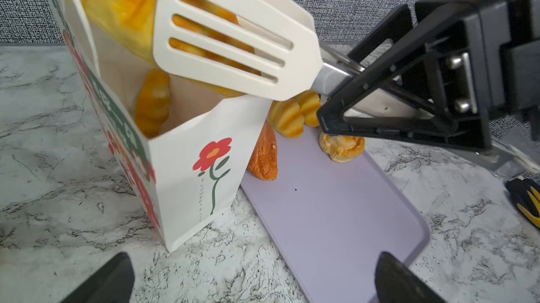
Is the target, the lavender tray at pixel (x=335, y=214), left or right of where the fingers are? right
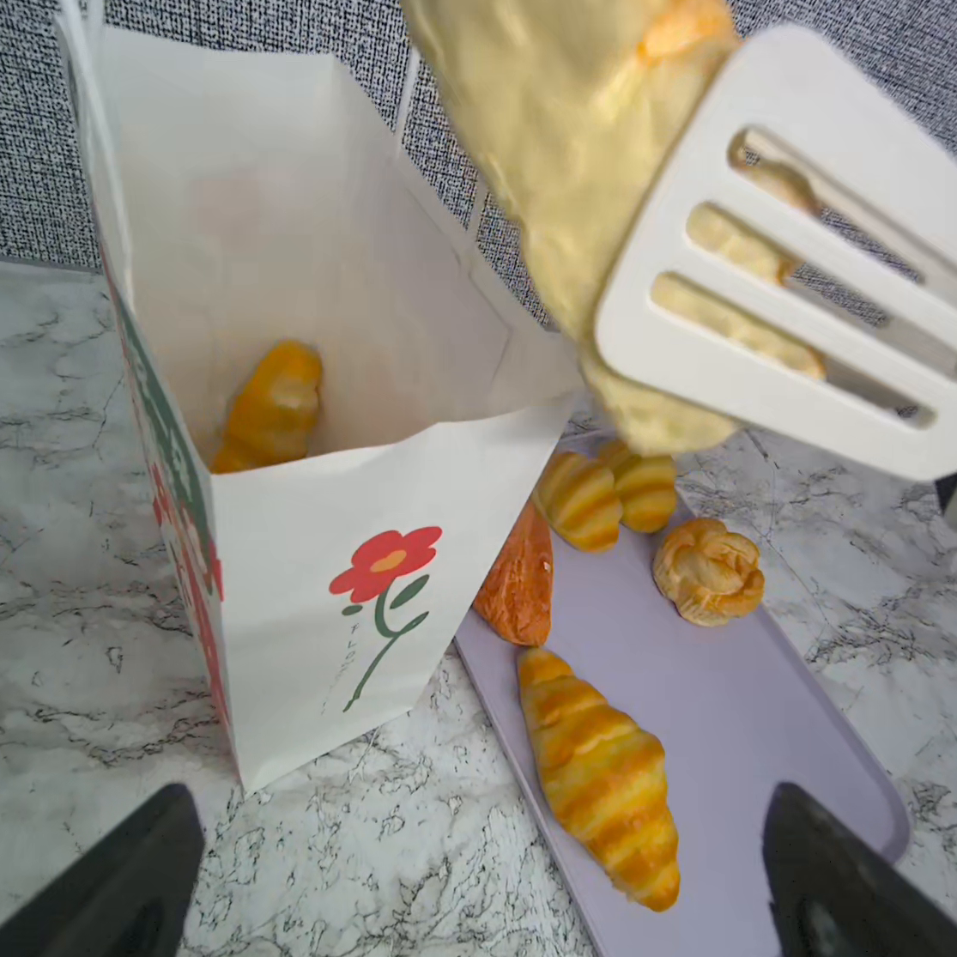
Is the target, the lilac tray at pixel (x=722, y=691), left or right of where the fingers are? right
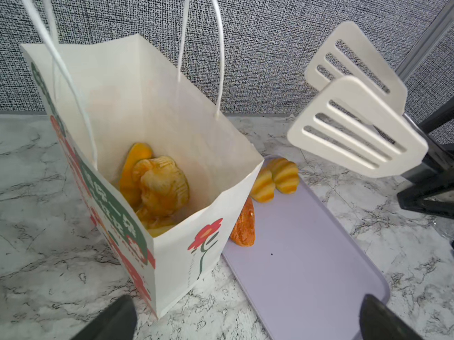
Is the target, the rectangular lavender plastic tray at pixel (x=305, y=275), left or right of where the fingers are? right
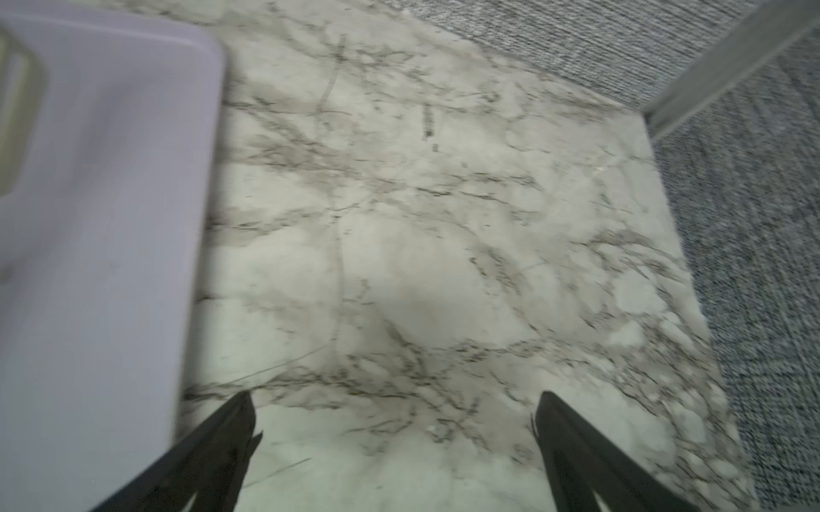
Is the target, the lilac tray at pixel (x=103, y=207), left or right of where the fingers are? left
